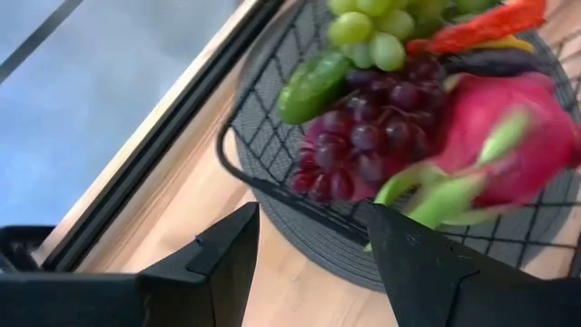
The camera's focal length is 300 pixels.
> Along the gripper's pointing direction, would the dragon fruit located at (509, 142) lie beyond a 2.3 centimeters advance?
Yes.
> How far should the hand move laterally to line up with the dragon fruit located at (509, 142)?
Right: 0.106 meters.
